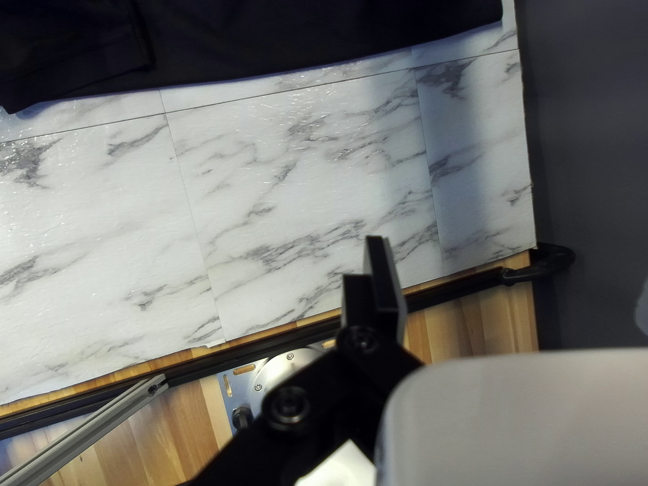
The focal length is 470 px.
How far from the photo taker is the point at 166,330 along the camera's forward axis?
0.558 metres

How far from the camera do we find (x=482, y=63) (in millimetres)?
618

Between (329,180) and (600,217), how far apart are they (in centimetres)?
36.2

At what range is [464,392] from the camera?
74mm

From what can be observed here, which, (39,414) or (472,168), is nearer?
(39,414)

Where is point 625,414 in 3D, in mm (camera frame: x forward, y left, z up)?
(69, -44, -25)

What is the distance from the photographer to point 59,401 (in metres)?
0.534

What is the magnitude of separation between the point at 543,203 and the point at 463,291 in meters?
0.178

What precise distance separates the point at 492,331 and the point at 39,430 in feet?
1.985

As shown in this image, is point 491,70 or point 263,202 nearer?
point 263,202

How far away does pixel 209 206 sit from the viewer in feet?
1.800

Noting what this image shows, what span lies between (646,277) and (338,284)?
38.4cm

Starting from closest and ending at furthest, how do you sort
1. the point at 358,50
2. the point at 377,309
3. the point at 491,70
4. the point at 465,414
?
the point at 465,414, the point at 377,309, the point at 358,50, the point at 491,70

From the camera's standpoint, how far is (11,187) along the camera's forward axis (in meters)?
0.487

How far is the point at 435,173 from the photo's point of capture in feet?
2.051

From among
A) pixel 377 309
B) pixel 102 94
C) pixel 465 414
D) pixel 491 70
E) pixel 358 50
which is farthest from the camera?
pixel 491 70

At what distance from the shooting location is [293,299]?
597 mm

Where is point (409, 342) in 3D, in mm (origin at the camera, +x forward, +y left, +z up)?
(663, -119, -139)

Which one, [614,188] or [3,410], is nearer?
[3,410]

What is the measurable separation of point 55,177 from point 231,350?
0.907 feet

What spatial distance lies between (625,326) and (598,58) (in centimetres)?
34.8

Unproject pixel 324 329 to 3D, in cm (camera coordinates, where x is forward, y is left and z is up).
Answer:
(61.2, -0.1, -11.1)

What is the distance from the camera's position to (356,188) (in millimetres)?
598
